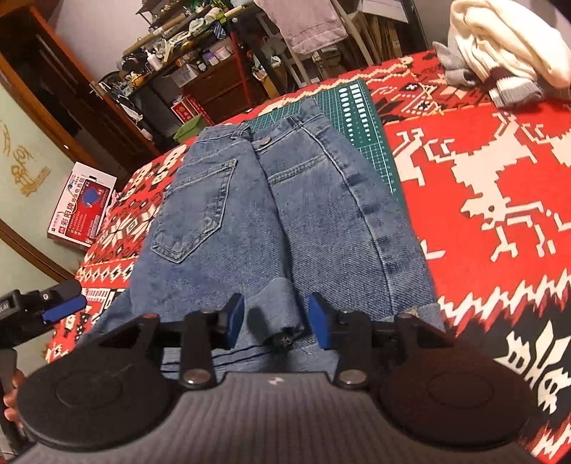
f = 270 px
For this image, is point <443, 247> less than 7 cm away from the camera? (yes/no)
no
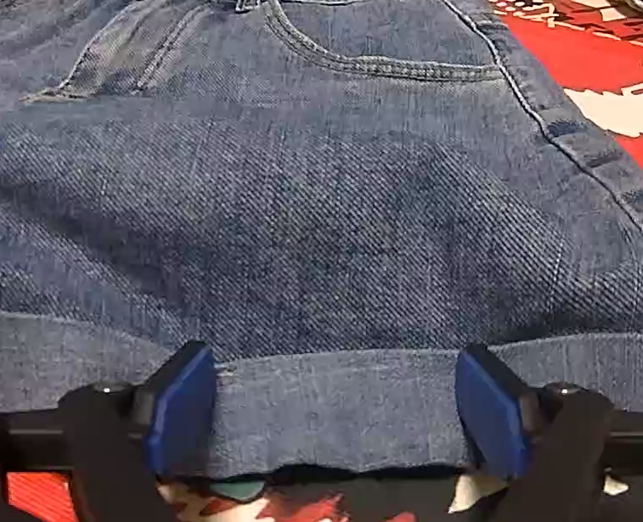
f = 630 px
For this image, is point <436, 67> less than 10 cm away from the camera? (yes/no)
no
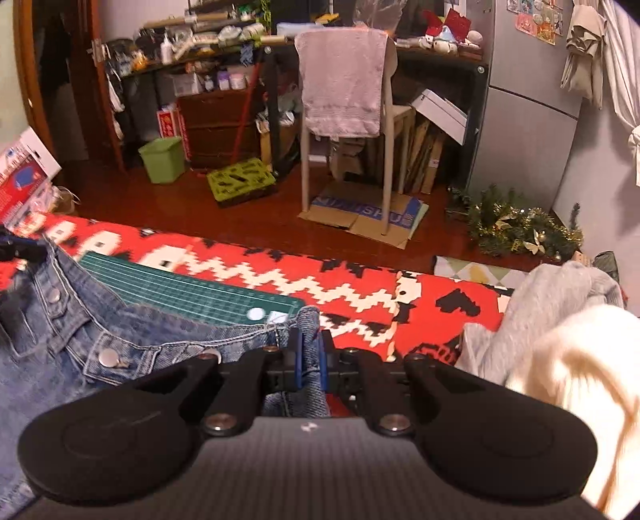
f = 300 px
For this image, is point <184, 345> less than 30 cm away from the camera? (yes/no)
yes
